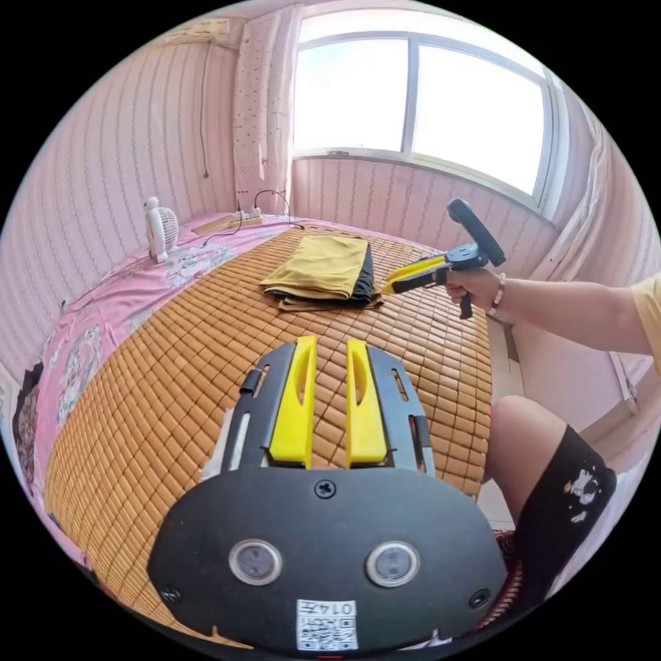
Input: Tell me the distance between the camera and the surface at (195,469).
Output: I'd say 18.5 centimetres.
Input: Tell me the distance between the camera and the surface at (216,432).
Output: I'd say 22.5 centimetres.
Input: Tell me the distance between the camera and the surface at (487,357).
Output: I'd say 32.6 centimetres.
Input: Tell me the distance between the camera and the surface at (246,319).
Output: I'd say 37.3 centimetres.
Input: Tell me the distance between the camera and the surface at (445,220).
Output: I'd say 92.5 centimetres.
